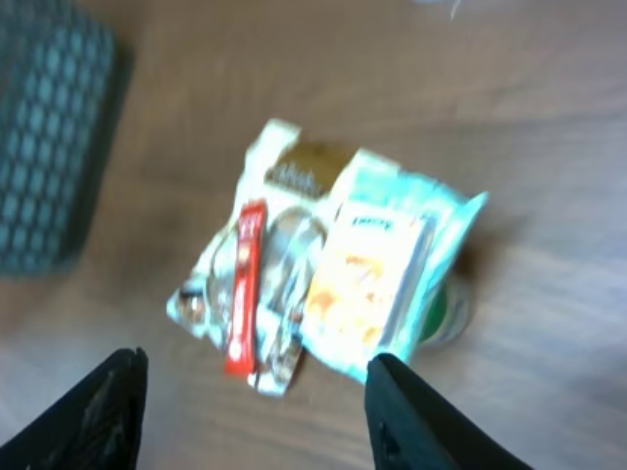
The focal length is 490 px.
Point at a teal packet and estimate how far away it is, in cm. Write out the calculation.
Location: (400, 202)
Edge pixels: (362, 382), (420, 175)
Apparent size = sqrt((420 - 362)^2 + (382 - 175)^2) = 215 px
Physical size ≈ 13.1 cm
Depth = focal length * physical size / apparent size = 490 * 13.1 / 215 = 29.9 cm
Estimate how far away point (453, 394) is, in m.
0.353
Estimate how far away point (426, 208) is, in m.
0.291
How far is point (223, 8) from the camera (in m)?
0.606
